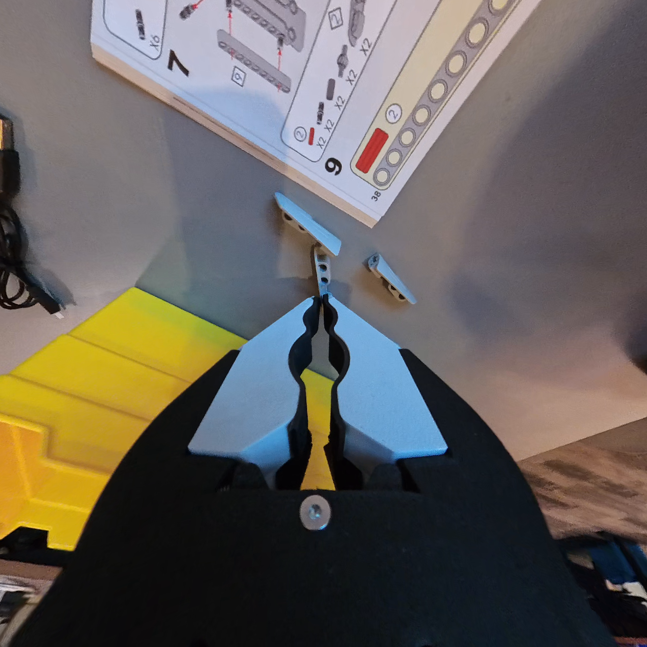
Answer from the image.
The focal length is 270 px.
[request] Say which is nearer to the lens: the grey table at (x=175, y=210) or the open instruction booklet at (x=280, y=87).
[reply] the open instruction booklet
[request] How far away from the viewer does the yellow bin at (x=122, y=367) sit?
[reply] 13cm
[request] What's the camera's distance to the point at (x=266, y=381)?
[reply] 8cm
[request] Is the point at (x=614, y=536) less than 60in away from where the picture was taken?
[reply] no
